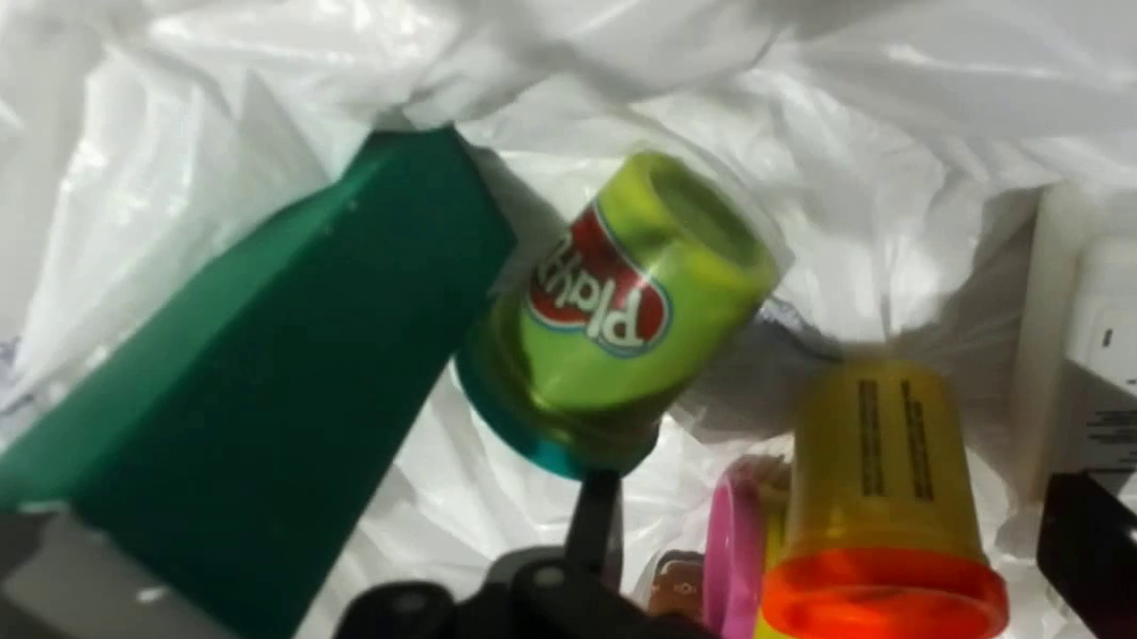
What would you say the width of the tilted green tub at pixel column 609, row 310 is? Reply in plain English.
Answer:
A gripper closing on the tilted green tub at pixel column 609, row 310 needs an opening of about 3.8 centimeters.
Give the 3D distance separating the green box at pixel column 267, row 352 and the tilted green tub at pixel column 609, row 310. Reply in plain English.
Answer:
Measured in 3D, the distance from the green box to the tilted green tub at pixel column 609, row 310 is 5.8 centimeters.
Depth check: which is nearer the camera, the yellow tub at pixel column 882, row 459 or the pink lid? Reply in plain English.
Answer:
In this photo, of the yellow tub at pixel column 882, row 459 and the pink lid, the one closer to the camera is the yellow tub.
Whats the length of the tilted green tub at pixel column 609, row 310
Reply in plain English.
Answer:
In the real world, the longest dimension of the tilted green tub at pixel column 609, row 310 is about 6.6 centimeters.
